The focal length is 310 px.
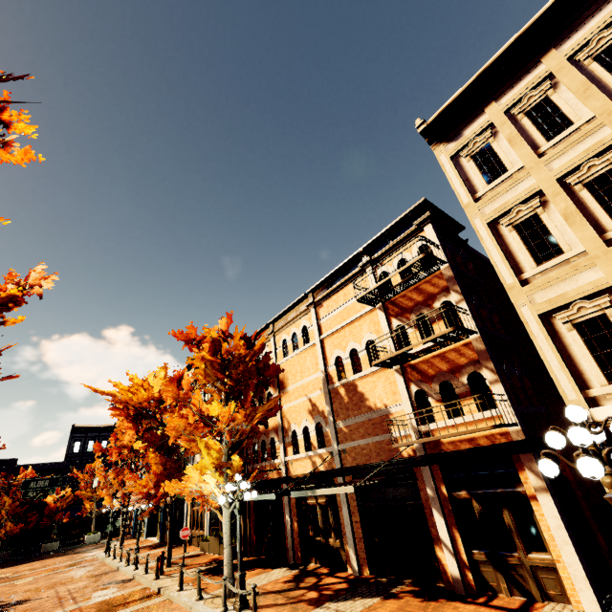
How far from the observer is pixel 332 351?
1449 centimetres

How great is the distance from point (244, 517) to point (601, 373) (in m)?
17.6

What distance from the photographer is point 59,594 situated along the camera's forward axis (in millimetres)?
14922

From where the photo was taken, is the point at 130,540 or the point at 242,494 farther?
the point at 130,540

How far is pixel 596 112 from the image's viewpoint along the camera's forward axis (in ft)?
24.0

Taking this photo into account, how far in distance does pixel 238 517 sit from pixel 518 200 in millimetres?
13178

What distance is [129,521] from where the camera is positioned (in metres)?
36.4

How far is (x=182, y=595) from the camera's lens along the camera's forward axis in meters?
11.5

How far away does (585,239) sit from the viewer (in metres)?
6.98

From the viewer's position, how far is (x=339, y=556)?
1205 cm

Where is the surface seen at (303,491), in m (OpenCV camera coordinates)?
(-0.08, 6.01, 9.88)

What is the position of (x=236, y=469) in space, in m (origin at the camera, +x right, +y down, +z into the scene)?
(-2.61, 6.18, 11.54)

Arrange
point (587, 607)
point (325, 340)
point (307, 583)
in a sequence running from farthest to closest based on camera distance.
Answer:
point (325, 340) → point (307, 583) → point (587, 607)

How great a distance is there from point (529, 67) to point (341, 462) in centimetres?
1469

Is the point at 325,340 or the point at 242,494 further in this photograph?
the point at 325,340

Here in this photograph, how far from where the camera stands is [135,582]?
14914 millimetres

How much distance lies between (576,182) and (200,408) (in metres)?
14.5

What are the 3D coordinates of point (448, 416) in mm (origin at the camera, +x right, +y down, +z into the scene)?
(4510, 3508, 9719)

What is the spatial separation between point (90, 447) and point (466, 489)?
51.3m

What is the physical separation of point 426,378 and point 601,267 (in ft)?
18.2

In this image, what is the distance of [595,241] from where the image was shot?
6.84m

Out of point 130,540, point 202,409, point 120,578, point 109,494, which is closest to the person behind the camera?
point 202,409

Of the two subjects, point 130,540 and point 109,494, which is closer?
point 109,494
